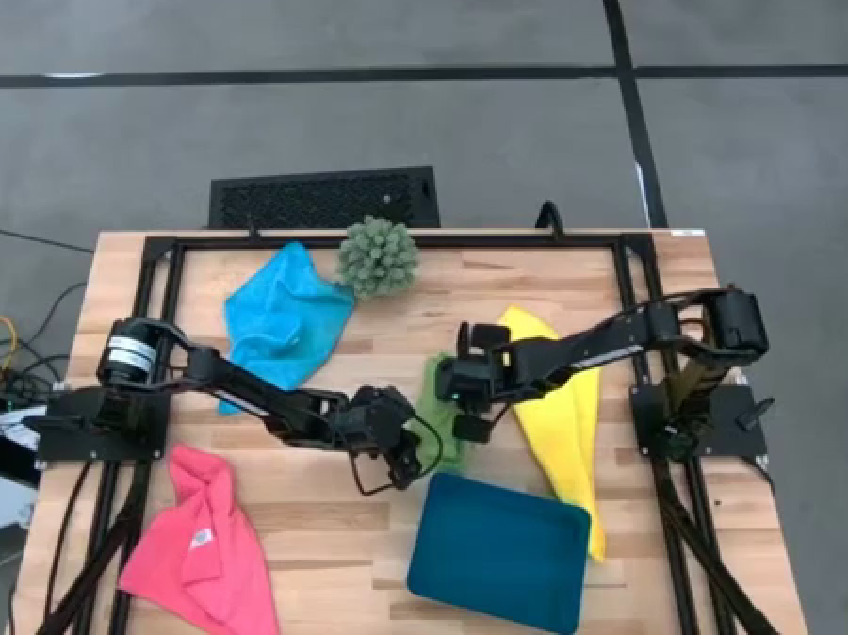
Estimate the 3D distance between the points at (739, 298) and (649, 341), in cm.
11.1
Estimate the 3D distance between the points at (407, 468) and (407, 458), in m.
0.015
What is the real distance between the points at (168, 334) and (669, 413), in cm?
71.3
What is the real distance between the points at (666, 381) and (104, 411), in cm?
83.4
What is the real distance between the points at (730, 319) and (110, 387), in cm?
71.1
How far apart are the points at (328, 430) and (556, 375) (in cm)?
31.9
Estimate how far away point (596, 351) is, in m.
0.733
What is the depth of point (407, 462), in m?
0.902
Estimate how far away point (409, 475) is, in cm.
89.7
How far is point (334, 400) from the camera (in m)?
0.870
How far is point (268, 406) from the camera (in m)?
0.787
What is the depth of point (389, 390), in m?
0.936
